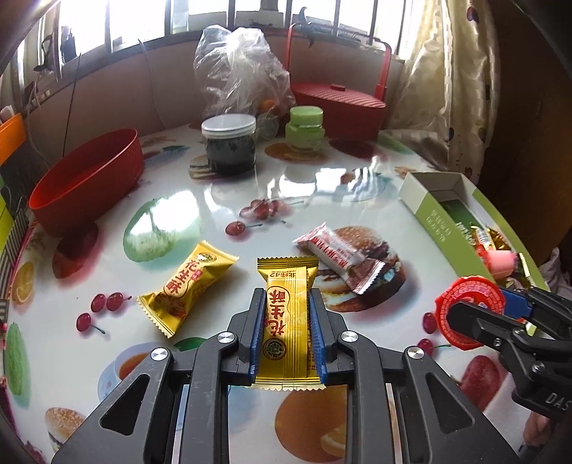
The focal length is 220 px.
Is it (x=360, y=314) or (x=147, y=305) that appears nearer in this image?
(x=147, y=305)

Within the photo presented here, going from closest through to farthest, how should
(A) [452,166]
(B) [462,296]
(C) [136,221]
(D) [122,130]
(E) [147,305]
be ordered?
(B) [462,296]
(E) [147,305]
(C) [136,221]
(D) [122,130]
(A) [452,166]

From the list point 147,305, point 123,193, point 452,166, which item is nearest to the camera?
point 147,305

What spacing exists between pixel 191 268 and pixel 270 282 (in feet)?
0.217

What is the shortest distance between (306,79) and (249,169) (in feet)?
1.191

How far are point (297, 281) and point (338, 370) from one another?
0.195 ft

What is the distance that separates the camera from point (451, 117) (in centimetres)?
43.1

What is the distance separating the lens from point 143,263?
0.167 m

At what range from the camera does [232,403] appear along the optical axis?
0.105 m

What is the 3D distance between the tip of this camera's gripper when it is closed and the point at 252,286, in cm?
4.0

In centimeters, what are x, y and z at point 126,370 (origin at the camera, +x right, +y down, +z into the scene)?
(-11.3, 9.4, 10.5)

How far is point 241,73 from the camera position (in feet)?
0.844

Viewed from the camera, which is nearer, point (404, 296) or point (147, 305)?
point (147, 305)

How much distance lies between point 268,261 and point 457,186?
0.338 meters

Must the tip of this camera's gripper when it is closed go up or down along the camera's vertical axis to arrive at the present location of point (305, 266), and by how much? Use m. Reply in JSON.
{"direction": "up", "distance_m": 0.019}

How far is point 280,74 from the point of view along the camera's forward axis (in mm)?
294

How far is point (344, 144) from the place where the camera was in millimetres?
347

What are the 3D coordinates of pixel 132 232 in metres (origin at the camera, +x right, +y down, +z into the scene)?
(-0.157, -0.007, 0.188)

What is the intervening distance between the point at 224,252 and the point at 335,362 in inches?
5.12

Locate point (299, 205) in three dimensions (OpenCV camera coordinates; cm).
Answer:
(1.6, -3.5, 22.7)

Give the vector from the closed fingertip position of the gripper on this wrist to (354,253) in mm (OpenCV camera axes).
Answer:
(55, -24, 35)

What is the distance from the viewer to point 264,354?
9.3cm

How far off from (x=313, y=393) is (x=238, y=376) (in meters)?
0.076

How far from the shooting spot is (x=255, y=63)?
26.2 cm

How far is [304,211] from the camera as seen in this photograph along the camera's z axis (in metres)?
0.221

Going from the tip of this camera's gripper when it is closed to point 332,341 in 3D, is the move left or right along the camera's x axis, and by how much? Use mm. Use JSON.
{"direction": "right", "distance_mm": 19}

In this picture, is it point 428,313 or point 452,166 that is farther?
point 452,166
